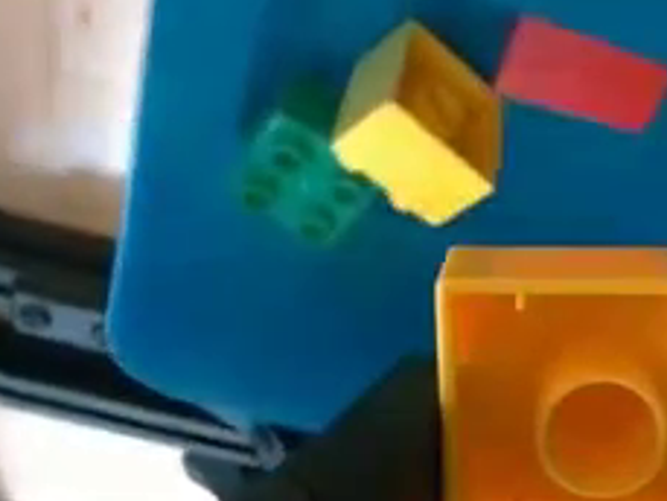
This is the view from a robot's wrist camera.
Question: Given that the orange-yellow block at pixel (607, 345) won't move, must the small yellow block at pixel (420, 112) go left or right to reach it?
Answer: Right.

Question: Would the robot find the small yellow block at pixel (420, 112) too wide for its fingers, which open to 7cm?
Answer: No.

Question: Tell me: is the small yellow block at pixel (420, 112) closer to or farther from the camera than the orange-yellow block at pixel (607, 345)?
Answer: Farther.

